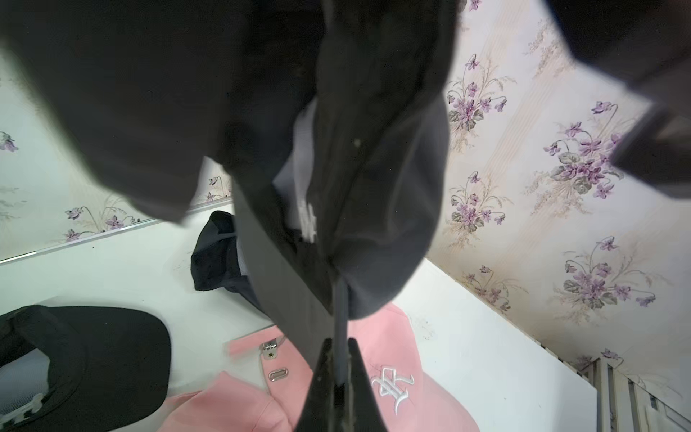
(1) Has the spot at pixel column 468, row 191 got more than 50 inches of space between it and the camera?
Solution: no
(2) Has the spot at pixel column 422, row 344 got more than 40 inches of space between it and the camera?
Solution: no
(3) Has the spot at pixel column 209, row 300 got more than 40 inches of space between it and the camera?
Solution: no
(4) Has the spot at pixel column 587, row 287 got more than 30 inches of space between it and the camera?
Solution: no
